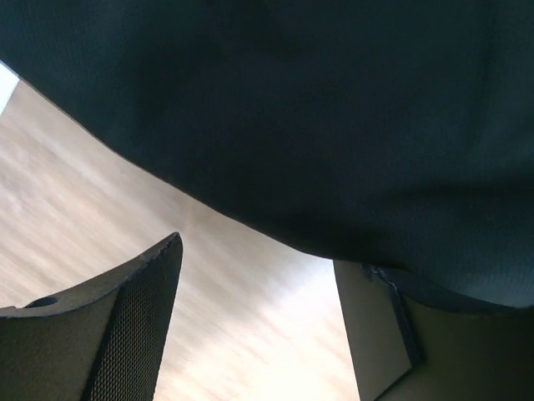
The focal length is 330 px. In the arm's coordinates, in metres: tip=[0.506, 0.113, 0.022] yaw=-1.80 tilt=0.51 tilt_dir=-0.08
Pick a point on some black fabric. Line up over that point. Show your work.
Black fabric: at (359, 129)
Spot straight below the gripper: (261, 236)
Offset right in the picture: about 0.038 m
Offset up in the picture: about 0.052 m
Picture right, in the arm's axes = (cos(yaw), sin(yaw)) = (cos(-1.80), sin(-1.80)) = (-0.227, -0.974)
Picture up, in the arm's axes = (-sin(yaw), cos(yaw)) = (0.974, -0.227)
Move = offset right * picture right + offset up * picture up = 0.038 * (-0.227, -0.974) + 0.052 * (0.974, -0.227) = (0.042, -0.049) m
New position = tip + move = (0.506, 0.113) + (0.042, -0.049) = (0.548, 0.064) m
Length of the move = sqrt(0.042^2 + (-0.049)^2) = 0.065 m
Lined up to begin with (within 0.02 m)? 0.065 >= 0.02, so no
